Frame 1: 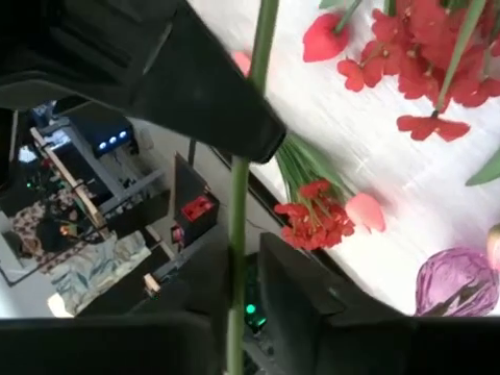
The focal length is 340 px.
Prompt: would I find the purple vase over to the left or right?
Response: right

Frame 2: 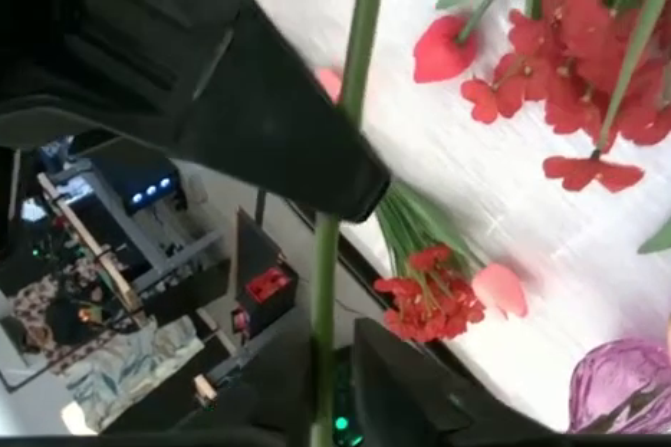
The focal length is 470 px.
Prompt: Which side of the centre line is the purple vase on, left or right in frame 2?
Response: right

